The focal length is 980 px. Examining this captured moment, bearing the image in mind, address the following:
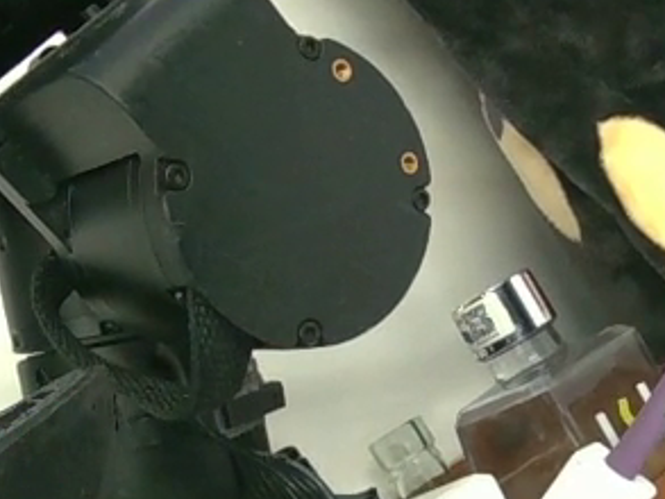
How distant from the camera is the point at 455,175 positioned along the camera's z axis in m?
0.578

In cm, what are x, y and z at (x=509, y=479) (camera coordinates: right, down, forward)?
(6.4, 8.3, 34.7)

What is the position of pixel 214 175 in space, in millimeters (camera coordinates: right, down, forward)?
(-20, -13, 171)

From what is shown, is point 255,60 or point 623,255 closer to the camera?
point 255,60

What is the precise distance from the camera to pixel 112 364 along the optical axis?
21.2 cm

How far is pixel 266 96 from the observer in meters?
0.175

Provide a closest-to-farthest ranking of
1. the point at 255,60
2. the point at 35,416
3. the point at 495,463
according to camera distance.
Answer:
1. the point at 35,416
2. the point at 255,60
3. the point at 495,463

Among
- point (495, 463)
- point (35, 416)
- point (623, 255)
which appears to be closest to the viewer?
point (35, 416)

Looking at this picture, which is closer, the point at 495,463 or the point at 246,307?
the point at 246,307

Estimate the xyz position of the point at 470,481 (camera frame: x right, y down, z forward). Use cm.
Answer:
(3.0, 5.0, 20.7)

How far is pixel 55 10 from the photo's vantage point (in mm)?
222

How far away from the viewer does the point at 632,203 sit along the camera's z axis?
382mm

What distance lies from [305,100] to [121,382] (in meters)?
0.076

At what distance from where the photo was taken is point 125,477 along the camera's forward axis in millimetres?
226

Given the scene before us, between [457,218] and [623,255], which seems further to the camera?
[457,218]

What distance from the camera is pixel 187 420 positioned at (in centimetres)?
22.7

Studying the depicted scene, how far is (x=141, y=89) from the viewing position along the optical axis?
164 millimetres

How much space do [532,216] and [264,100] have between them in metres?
0.432

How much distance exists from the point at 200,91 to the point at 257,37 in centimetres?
1.4

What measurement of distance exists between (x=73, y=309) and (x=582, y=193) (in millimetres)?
266

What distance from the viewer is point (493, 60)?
1.436 ft

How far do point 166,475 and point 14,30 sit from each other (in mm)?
104
